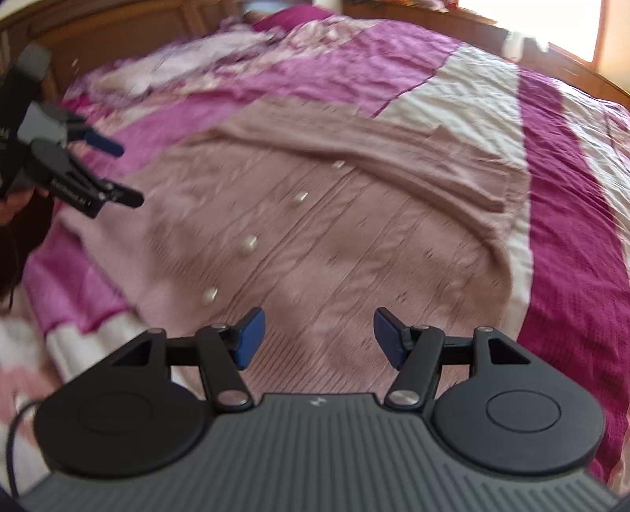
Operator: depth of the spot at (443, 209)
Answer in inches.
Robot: About 11.2 inches.
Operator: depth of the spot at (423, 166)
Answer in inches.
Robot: About 12.8 inches.
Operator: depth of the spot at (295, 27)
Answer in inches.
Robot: About 42.4 inches.
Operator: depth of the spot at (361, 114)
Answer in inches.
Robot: About 19.1 inches.
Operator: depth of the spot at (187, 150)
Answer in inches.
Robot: About 14.4 inches.
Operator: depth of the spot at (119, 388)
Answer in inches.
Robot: About 2.0 inches.
